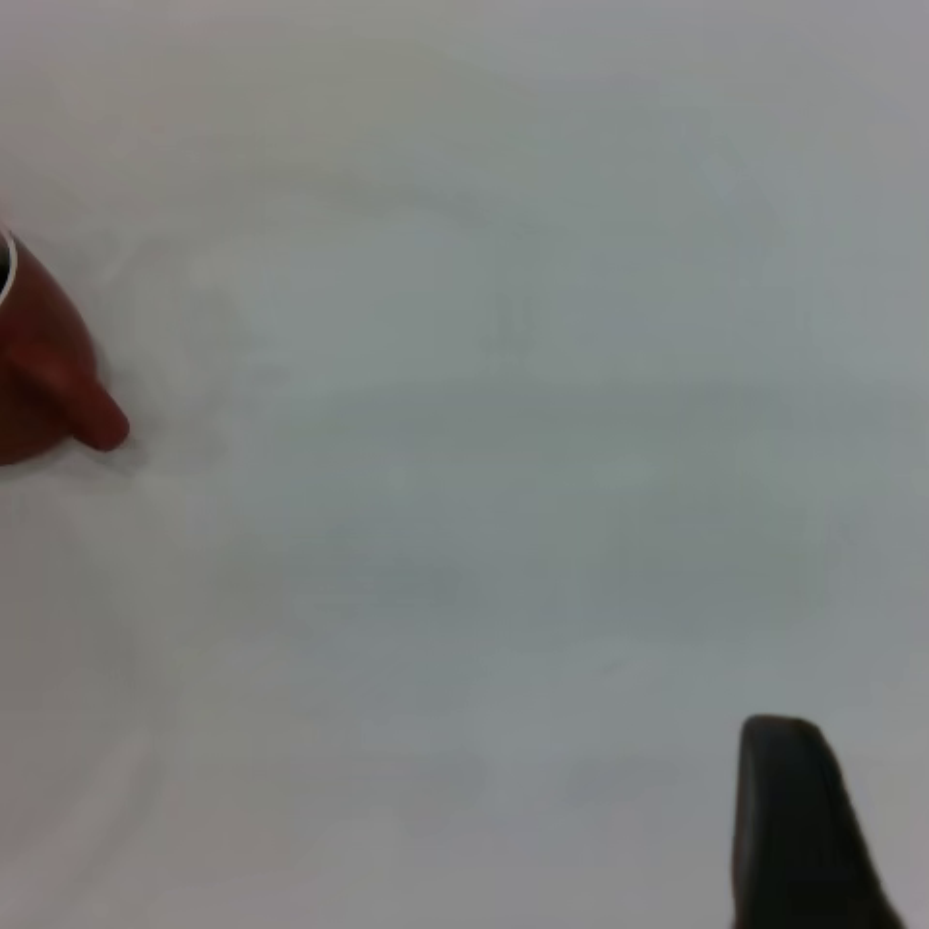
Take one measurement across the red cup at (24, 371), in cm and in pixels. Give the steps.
Actual span ~ 9.8 cm
Edges: (24, 246), (24, 461)
Apparent span = 461 - 246 = 215 px
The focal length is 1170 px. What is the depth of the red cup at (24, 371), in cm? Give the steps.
Depth = focal length * actual span / apparent span = 1170 * 9.8 / 215 = 53.3 cm
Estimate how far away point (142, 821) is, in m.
0.463
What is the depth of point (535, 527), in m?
0.525
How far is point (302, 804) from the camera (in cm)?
46.6
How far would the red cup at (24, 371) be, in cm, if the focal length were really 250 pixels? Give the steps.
Depth = focal length * actual span / apparent span = 250 * 9.8 / 215 = 11.4 cm
